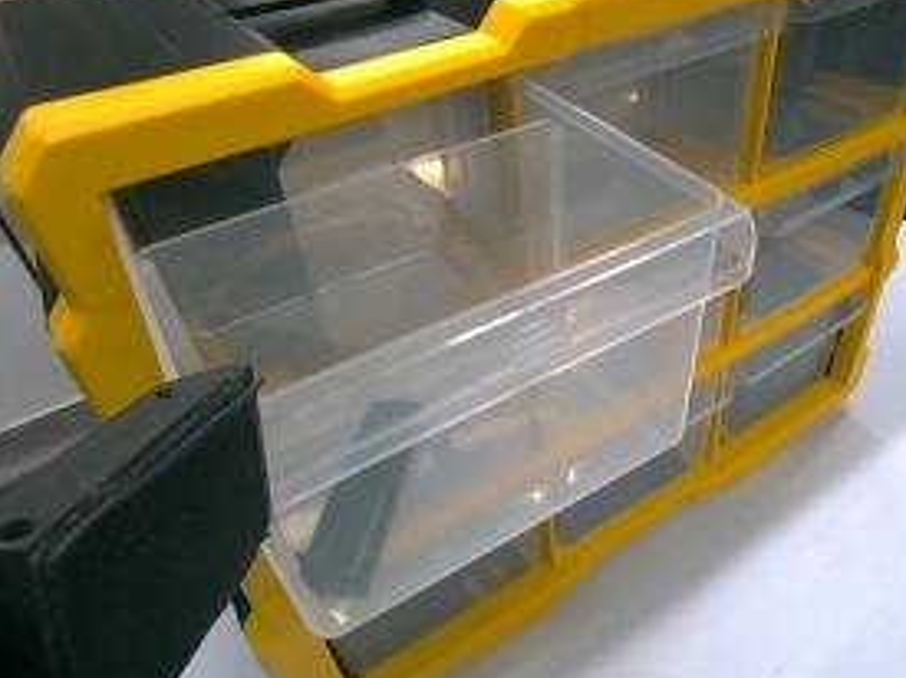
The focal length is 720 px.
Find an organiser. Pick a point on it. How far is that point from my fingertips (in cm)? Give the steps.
Where the fingertips would meet: pixel (600, 392), depth ≈ 11.4 cm
Organiser: pixel (509, 238), depth ≈ 21.2 cm
Forward = object depth - fingertip depth = 21.2 - 11.4 = 9.8 cm
Right of the fingertips ≈ -1.9 cm
Down from the fingertips ≈ -3.9 cm
Distance = sqrt(forward^2 + right^2 + down^2) = sqrt(9.8^2 + (-1.9)^2 + (-3.9)^2) = 10.7 cm
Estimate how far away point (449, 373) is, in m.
0.12
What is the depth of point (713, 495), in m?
0.45
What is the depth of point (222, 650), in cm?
38.8
